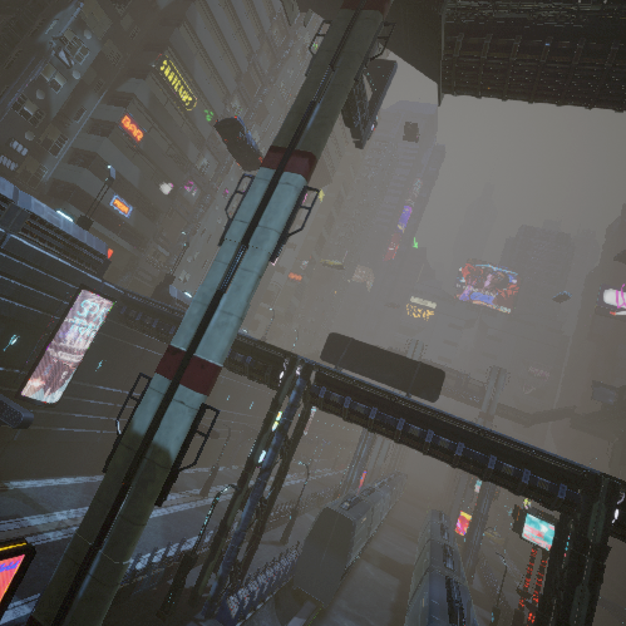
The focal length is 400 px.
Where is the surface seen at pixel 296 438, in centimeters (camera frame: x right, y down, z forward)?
(-90, 683, 2252)

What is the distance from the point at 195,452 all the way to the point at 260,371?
885 inches

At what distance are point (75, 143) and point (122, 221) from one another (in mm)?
6915

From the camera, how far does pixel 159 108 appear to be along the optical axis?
34.6m

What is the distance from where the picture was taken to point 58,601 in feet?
42.5

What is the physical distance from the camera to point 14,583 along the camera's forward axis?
9.61m

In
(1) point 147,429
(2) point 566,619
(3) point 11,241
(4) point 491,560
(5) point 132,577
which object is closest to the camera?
(1) point 147,429

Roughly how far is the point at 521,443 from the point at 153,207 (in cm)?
3550

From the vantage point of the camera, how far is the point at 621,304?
76207mm

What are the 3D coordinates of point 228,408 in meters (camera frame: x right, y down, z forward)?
(-8.89, 9.96, 43.21)

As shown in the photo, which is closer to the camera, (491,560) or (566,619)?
(566,619)

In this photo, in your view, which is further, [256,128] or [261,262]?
[256,128]

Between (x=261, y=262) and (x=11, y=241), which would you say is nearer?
(x=261, y=262)

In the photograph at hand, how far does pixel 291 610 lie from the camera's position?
79.7 feet

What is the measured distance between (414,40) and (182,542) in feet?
99.0

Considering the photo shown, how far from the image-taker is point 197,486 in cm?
3566

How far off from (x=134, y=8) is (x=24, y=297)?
92.0 ft

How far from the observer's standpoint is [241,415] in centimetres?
4595

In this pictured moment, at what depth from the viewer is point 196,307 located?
14.9m

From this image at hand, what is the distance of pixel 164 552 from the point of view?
21.0 m

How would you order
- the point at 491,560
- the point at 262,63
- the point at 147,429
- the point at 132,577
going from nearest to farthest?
the point at 147,429, the point at 132,577, the point at 262,63, the point at 491,560

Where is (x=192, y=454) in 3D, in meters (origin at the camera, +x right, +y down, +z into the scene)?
(-11.56, 13.49, 39.54)

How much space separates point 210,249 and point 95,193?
66.2 feet
